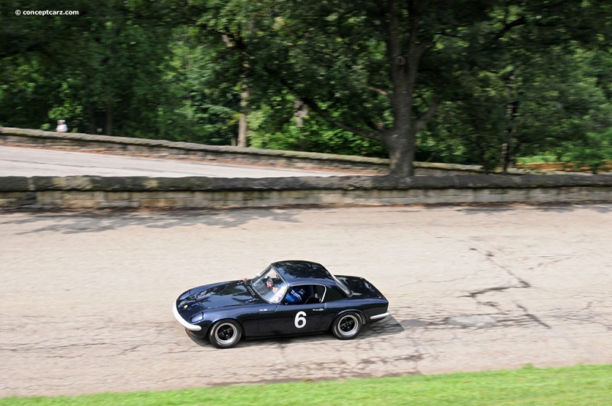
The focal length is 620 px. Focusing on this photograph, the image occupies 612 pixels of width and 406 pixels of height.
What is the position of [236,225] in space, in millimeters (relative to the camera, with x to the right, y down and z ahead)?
(-1716, 550, 15273)

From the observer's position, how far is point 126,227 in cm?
1468

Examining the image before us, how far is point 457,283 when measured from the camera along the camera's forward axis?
12.1 metres

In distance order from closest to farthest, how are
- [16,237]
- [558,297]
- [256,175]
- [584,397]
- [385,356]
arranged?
1. [584,397]
2. [385,356]
3. [558,297]
4. [16,237]
5. [256,175]

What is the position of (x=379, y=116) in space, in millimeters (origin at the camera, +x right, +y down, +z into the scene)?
(2487, -2942, 20969)

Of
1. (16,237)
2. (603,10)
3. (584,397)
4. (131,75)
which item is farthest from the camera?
(131,75)

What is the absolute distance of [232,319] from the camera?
916cm

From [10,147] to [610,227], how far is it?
21817 mm

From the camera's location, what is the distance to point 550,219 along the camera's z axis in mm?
16562

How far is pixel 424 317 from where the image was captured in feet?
34.5

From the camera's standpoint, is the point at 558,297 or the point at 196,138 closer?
the point at 558,297

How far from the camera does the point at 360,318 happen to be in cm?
975

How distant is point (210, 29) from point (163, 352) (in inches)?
494

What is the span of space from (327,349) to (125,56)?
950 inches

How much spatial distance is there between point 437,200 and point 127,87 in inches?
755

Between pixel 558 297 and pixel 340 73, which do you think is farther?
pixel 340 73

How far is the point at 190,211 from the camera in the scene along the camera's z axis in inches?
640

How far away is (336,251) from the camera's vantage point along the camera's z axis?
13617mm

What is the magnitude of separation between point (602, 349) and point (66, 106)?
92.5 ft

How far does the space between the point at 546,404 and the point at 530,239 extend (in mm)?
8339

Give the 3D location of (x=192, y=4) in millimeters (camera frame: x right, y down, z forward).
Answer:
(-3532, -6161, 19156)

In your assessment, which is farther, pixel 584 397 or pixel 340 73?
pixel 340 73

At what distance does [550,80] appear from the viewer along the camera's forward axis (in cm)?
2302
